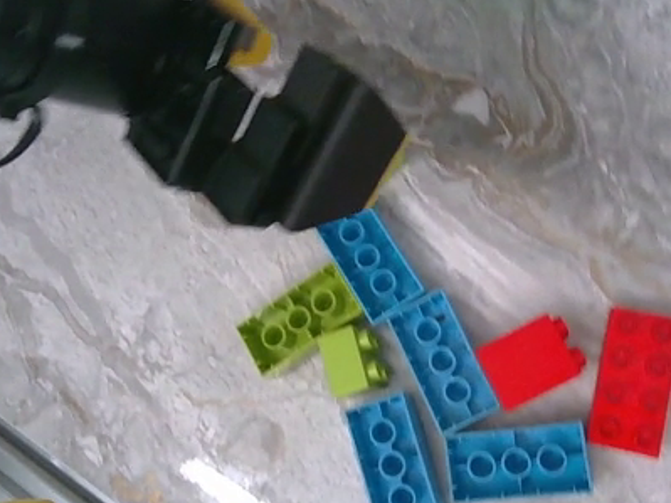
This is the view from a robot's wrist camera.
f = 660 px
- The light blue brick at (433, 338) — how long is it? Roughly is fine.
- 63mm
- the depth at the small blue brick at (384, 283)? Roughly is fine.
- 335mm
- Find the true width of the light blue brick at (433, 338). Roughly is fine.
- 30mm
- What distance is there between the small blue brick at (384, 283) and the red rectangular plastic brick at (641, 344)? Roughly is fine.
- 126mm
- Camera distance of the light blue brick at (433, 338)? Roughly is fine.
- 324mm
